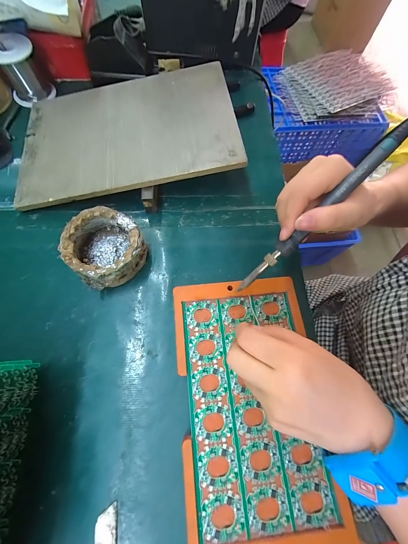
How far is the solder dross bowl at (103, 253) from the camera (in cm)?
25.8
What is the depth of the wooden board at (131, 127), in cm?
30.3
